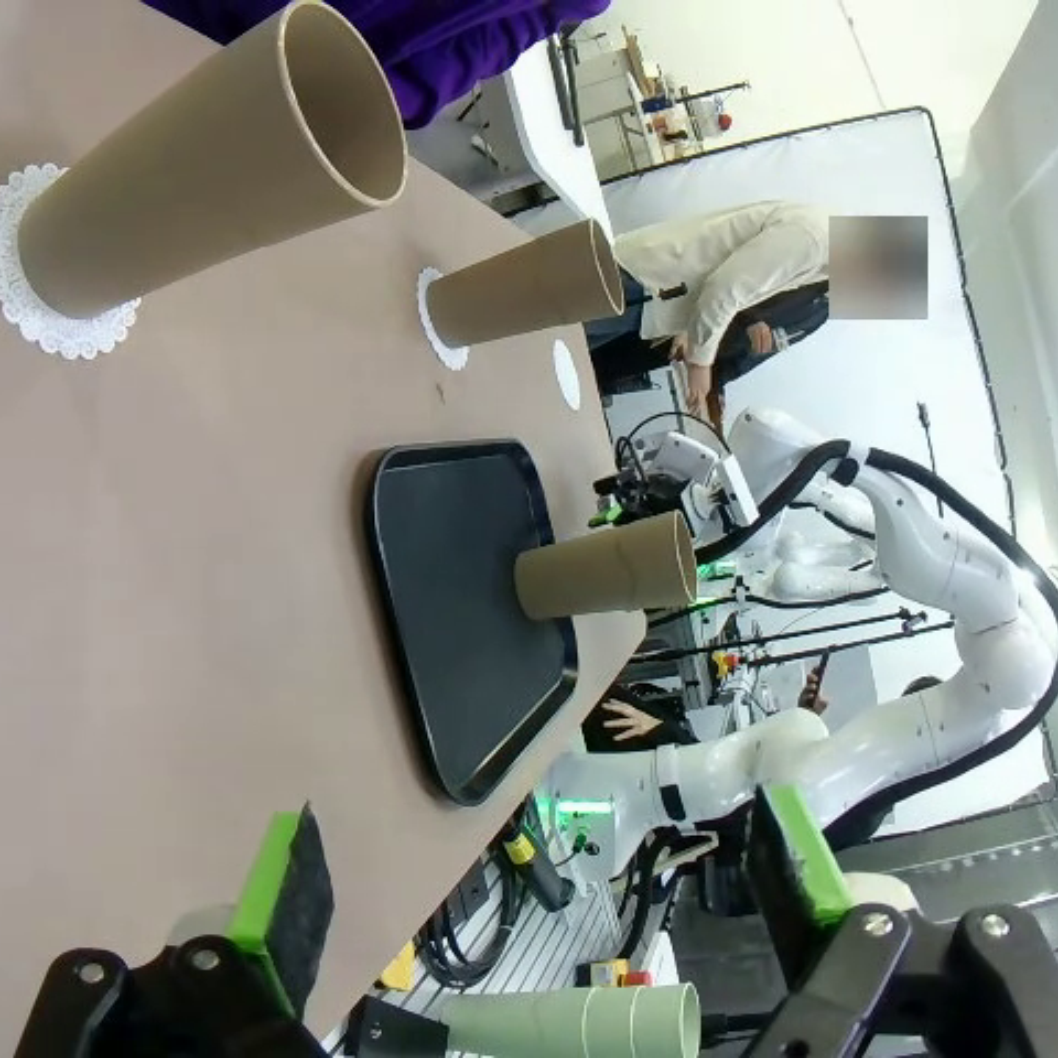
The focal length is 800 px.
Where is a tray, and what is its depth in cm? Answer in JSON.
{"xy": [455, 512], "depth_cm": 64.4}
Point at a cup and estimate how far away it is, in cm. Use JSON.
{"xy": [274, 144], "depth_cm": 22.2}
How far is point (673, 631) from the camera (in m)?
2.720
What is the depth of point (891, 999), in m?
0.079
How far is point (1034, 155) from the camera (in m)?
2.909
